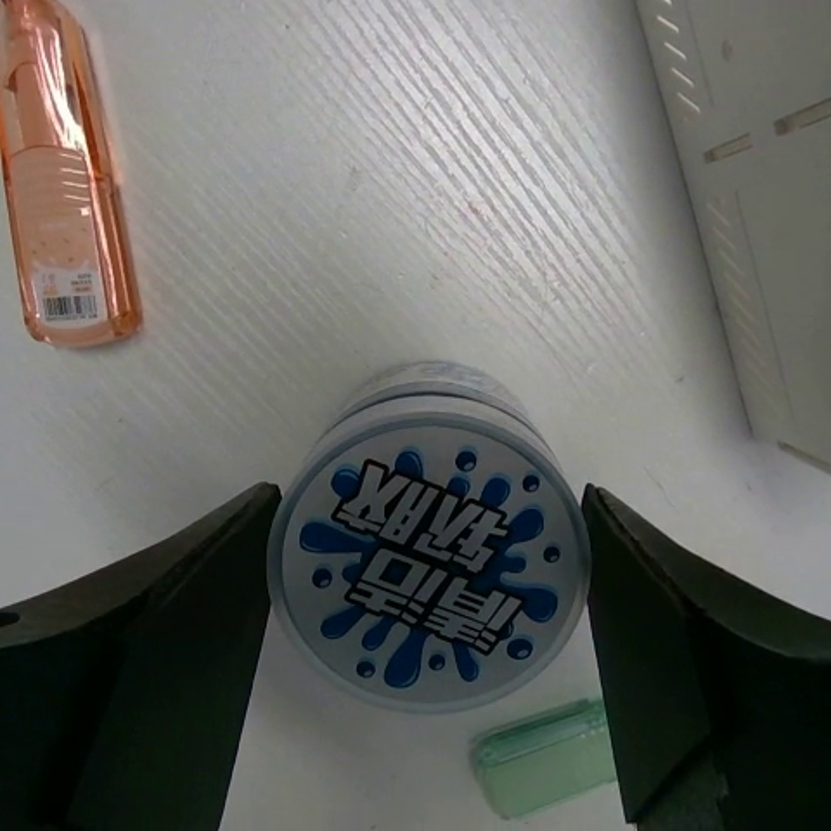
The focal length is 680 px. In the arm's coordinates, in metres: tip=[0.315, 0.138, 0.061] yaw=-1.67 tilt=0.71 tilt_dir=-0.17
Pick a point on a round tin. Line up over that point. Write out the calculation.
Round tin: at (423, 584)
Where the gripper would land: (432, 501)
Error right in the image ≈ -0.003 m
Error up in the image ≈ -0.011 m
Image right, in the arm's axes = (cos(yaw), sin(yaw)) = (cos(-1.67), sin(-1.67)) = (-0.099, -0.995)
Image up, in the arm's axes = (-sin(yaw), cos(yaw)) = (0.995, -0.099)
Move = error right × image right + error up × image up = -0.003 × (-0.099, -0.995) + (-0.011) × (0.995, -0.099) = (-0.011, 0.004) m
New position = tip + move = (0.315, 0.138) + (-0.011, 0.004) = (0.304, 0.142) m
Distance to move = √((-0.011)² + 0.004²) = 0.012 m
Already lined up (within 0.02 m)? 0.012 < 0.02, so yes
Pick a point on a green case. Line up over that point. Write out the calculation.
Green case: at (551, 759)
Where the gripper would land: (432, 501)
Error right in the image ≈ 0.038 m
Error up in the image ≈ -0.098 m
Image right, in the arm's axes = (cos(yaw), sin(yaw)) = (cos(-1.67), sin(-1.67)) = (-0.099, -0.995)
Image up, in the arm's axes = (-sin(yaw), cos(yaw)) = (0.995, -0.099)
Move = error right × image right + error up × image up = 0.038 × (-0.099, -0.995) + (-0.098) × (0.995, -0.099) = (-0.101, -0.028) m
New position = tip + move = (0.315, 0.138) + (-0.101, -0.028) = (0.214, 0.110) m
Distance to move = √((-0.101)² + (-0.028)²) = 0.105 m
Already lined up (within 0.02 m)? 0.105 ≥ 0.02, so no
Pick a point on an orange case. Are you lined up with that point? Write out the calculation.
Orange case: at (64, 173)
Where the gripper would land: (432, 501)
Error right in the image ≈ -0.091 m
Error up in the image ≈ 0.074 m
Image right, in the arm's axes = (cos(yaw), sin(yaw)) = (cos(-1.67), sin(-1.67)) = (-0.099, -0.995)
Image up, in the arm's axes = (-sin(yaw), cos(yaw)) = (0.995, -0.099)
Move = error right × image right + error up × image up = -0.091 × (-0.099, -0.995) + 0.074 × (0.995, -0.099) = (0.083, 0.083) m
New position = tip + move = (0.315, 0.138) + (0.083, 0.083) = (0.398, 0.221) m
Distance to move = √(0.083² + 0.083²) = 0.117 m
Lined up (within 0.02 m)? 0.117 ≥ 0.02, so no
